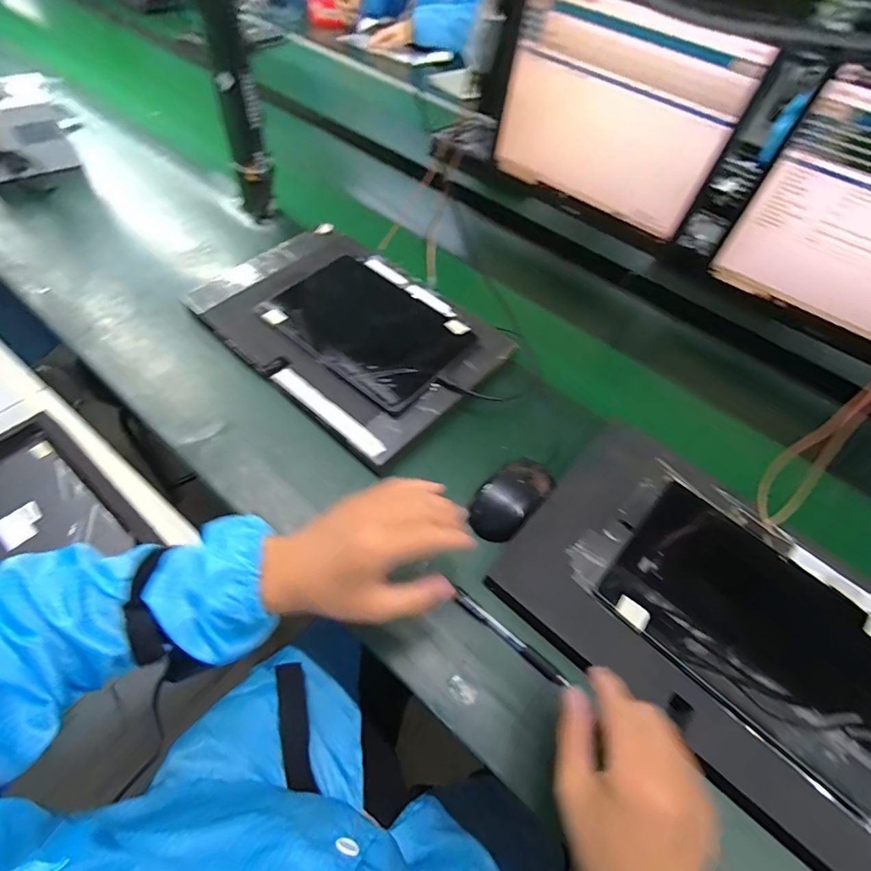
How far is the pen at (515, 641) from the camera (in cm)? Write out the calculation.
Edges: (456, 594), (567, 687)
Actual size parallel to the image plane ~ 13.6 cm
Apparent size = sqrt((567 - 456)**2 + (687 - 594)**2) = 145 px
Focal length ~ 460 px
Depth = focal length * actual size / apparent size = 460 * 13.6 / 145 = 43.1 cm
